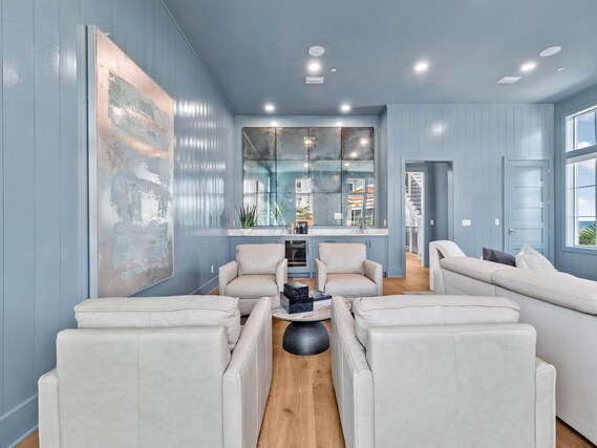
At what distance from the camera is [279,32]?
3.15 m

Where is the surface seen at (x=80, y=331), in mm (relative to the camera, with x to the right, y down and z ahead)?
(-814, 399, 1086)

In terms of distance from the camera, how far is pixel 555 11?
2.83 meters

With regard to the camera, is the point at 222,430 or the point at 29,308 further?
the point at 29,308

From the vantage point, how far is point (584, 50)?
352 cm

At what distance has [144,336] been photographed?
1.05 meters

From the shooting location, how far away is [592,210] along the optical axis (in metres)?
4.68

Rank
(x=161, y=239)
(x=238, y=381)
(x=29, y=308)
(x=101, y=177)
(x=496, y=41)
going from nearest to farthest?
(x=238, y=381), (x=29, y=308), (x=101, y=177), (x=161, y=239), (x=496, y=41)

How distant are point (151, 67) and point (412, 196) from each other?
26.0ft

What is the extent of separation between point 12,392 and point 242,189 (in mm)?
4643

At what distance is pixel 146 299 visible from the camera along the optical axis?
1180 mm

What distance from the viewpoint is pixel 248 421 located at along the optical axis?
3.89 feet

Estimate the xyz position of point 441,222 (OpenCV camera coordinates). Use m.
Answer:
(3.09, -0.03, 6.17)

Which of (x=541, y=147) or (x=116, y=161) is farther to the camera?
(x=541, y=147)

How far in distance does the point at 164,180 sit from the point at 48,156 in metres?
1.11

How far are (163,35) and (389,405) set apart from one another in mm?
3467

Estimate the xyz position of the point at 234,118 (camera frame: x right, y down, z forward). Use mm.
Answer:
(-1270, -2116, 5752)

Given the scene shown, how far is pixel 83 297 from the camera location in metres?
1.79

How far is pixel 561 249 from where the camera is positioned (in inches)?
200

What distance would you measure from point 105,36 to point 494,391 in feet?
9.39

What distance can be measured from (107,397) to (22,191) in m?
1.09

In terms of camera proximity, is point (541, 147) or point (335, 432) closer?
point (335, 432)

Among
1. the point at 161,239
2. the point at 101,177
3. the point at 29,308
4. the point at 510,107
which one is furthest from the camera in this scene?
the point at 510,107
